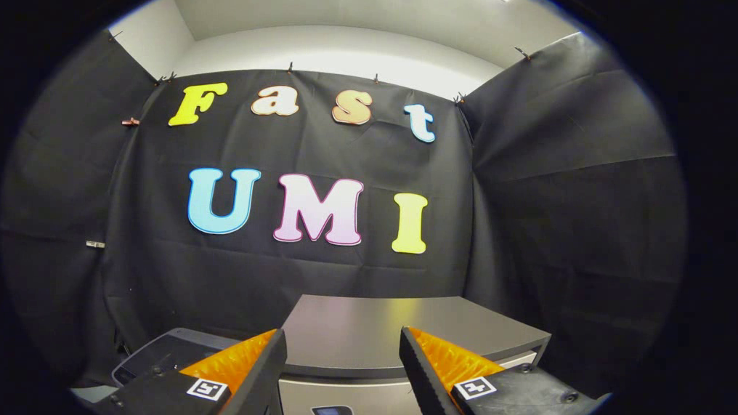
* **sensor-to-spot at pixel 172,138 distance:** 27 cm
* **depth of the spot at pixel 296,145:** 33 cm
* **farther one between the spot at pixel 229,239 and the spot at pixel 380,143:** the spot at pixel 380,143
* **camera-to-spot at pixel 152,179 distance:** 25 cm
